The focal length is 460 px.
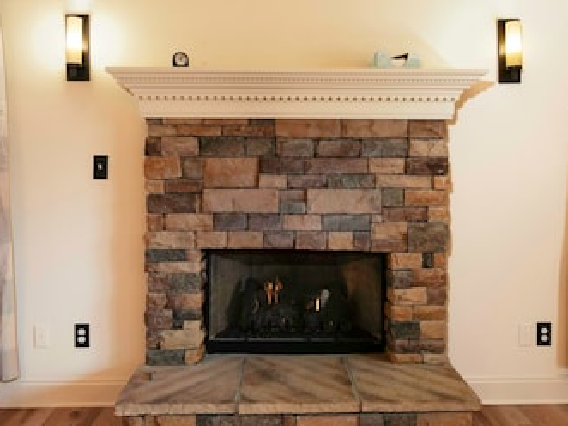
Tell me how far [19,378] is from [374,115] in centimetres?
220

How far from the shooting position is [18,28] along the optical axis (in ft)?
7.47

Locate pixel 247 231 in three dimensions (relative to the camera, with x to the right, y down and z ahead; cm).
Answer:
(-17, 8, 224)

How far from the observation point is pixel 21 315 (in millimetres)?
2416

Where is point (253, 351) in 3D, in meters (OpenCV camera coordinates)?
(-0.16, 0.69, 2.41)

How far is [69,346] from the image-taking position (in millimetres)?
2431

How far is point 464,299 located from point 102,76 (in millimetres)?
2176

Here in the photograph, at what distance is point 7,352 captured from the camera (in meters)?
2.33

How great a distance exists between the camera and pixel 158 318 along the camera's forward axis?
2.27 metres

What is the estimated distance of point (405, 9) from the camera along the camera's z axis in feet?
7.40

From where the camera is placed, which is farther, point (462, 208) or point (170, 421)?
point (462, 208)

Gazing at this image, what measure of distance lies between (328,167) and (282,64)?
58cm

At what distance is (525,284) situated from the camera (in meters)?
2.40

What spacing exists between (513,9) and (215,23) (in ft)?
5.04

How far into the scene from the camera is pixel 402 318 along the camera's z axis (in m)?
2.27

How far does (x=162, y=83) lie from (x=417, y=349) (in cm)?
175

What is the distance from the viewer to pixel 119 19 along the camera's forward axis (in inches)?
89.3

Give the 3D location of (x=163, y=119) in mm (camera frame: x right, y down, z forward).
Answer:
(-574, -455, 2171)

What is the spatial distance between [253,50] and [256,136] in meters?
0.46
